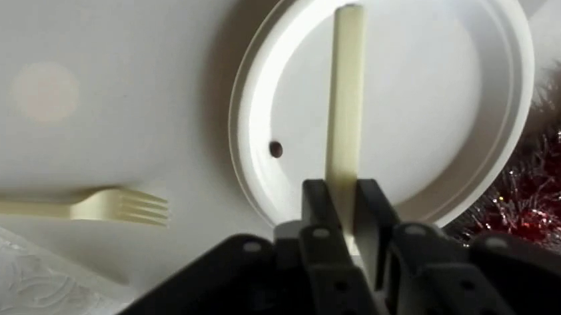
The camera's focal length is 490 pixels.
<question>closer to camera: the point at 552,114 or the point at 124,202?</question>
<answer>The point at 124,202 is in front.</answer>
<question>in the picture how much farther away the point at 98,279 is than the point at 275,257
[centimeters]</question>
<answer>22.1 centimeters behind.</answer>
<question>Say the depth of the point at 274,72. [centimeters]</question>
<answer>That's 31.8 centimeters.</answer>
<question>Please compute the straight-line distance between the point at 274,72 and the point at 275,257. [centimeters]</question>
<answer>It's about 21.1 centimeters.</answer>
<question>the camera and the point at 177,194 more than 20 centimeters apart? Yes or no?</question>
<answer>yes</answer>
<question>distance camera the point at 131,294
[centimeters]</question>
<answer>It's 35.7 centimeters away.</answer>
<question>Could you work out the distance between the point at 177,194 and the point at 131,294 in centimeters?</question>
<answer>roughly 8.7 centimeters</answer>
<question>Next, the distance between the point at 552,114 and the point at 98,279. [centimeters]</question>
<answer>I'd say 37.3 centimeters.</answer>
